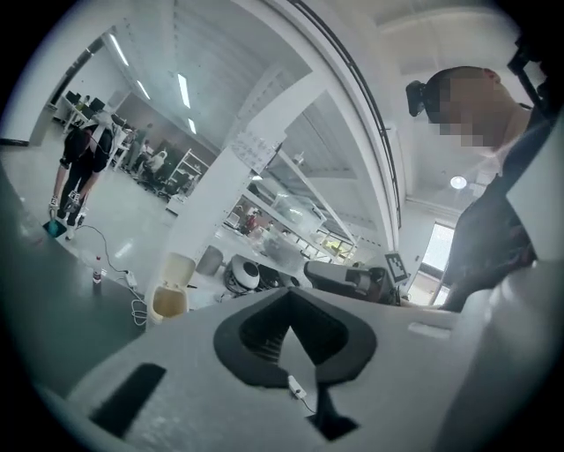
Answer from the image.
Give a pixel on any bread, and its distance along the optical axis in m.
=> can't see any bread
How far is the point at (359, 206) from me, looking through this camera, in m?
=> about 3.15 meters
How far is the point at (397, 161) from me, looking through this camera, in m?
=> about 3.29 meters
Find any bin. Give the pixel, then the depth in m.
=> (170, 296), 0.59 meters
